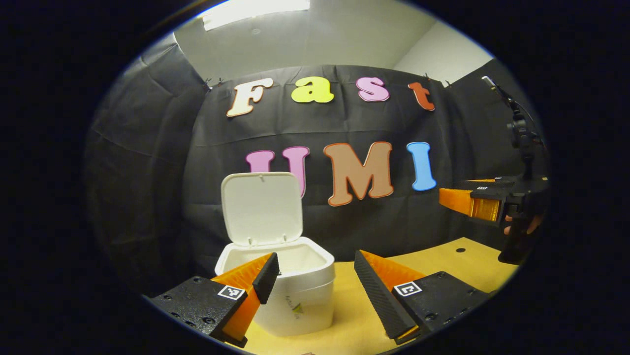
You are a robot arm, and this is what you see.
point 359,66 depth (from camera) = 73.6 centimeters
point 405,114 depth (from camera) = 66.8 centimeters
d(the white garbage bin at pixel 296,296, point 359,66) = 124.8 centimeters
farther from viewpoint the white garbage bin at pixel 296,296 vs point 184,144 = point 184,144
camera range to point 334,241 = 66.5 centimeters
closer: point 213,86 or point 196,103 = point 196,103
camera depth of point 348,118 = 70.1 centimeters
